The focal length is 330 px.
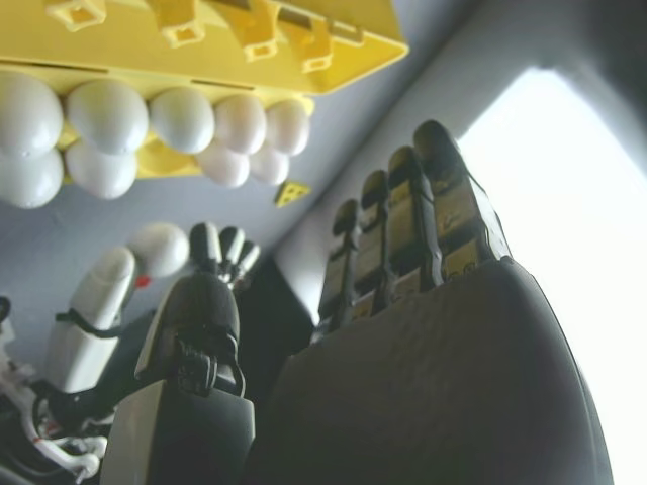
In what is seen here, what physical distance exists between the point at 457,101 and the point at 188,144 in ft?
0.877

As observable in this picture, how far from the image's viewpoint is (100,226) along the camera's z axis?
1.001 ft

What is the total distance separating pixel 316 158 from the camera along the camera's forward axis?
1.320 ft

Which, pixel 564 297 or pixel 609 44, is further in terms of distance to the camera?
pixel 564 297

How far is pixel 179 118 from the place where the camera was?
196mm

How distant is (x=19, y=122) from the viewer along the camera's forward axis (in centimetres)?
14.6

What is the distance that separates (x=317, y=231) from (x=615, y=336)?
1.297ft

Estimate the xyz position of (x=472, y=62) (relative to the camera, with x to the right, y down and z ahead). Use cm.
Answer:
(12.7, -18.7, 32.1)

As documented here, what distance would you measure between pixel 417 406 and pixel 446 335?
1.4 cm

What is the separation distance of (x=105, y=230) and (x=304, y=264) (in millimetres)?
311

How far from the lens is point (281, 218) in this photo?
51.2 centimetres

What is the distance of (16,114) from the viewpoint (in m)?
0.144

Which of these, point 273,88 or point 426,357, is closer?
point 426,357

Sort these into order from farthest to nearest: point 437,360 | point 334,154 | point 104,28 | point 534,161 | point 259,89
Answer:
point 334,154 > point 534,161 > point 259,89 > point 104,28 > point 437,360

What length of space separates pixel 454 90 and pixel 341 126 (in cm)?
12.4

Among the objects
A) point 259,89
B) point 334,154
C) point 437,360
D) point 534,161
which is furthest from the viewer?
point 334,154

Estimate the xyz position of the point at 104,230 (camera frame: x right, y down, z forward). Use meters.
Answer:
(-0.230, -0.020, 0.315)

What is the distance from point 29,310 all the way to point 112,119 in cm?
33.2

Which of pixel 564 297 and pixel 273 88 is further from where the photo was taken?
pixel 564 297

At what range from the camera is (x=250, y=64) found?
21.7cm

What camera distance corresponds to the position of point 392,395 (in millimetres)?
65

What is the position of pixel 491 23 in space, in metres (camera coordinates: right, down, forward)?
(0.139, -0.214, 0.304)

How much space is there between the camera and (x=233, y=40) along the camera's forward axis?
206 millimetres
